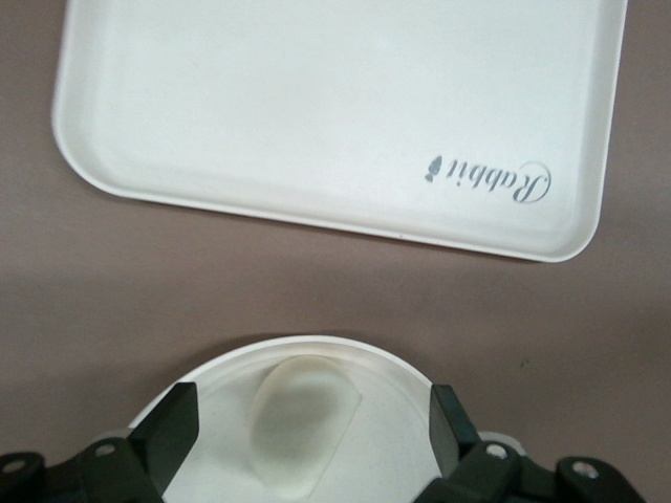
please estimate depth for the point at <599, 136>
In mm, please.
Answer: 263 mm
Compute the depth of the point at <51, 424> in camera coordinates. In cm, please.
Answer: 19.4 cm
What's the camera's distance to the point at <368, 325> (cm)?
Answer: 23.1 cm
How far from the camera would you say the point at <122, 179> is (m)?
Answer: 0.194 m
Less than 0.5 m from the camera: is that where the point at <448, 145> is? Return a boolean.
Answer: true
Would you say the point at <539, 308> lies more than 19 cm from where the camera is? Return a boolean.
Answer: true
